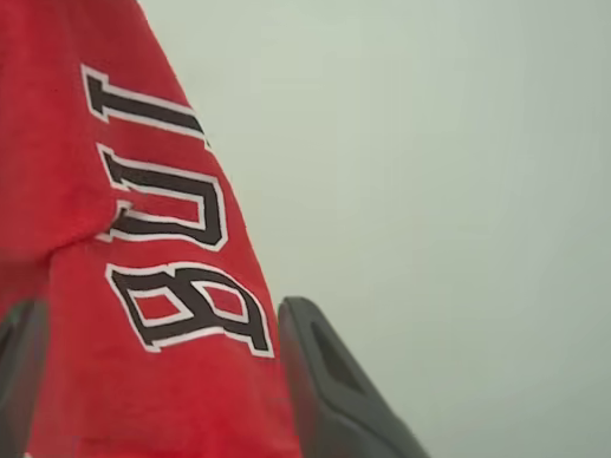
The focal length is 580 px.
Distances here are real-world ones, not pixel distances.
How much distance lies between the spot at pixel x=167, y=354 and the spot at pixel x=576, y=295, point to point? 48.9 centimeters
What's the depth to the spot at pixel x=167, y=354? 14.2 centimeters
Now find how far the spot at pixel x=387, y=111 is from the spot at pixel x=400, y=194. 7.6 centimeters
